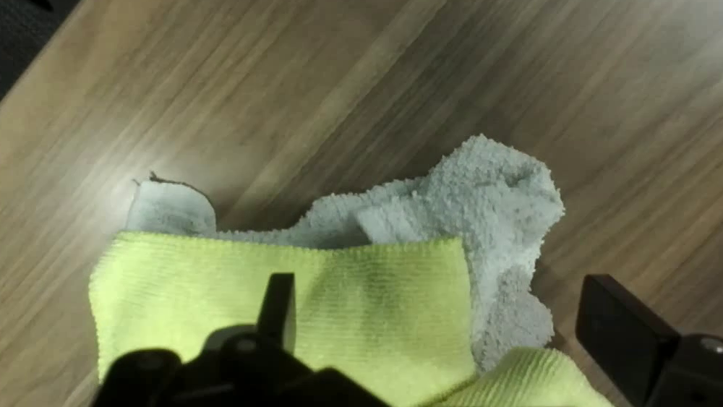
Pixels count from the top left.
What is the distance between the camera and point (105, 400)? 9.3cm
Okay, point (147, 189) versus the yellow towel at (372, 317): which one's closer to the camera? The yellow towel at (372, 317)
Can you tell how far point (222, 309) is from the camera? 18.5cm
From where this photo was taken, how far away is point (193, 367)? 11.2cm
